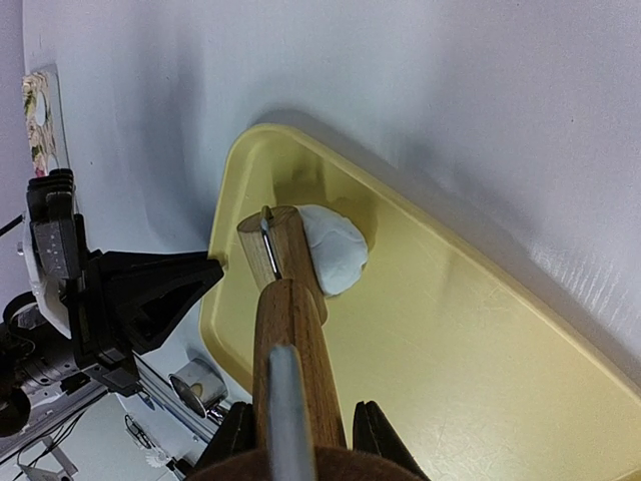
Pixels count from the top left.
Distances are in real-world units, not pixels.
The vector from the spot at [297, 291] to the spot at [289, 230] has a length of 28 mm.
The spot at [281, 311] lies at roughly 117 mm from the camera.
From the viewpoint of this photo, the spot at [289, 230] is 143 mm away.
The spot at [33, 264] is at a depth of 130 mm.
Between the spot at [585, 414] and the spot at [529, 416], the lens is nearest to the spot at [585, 414].
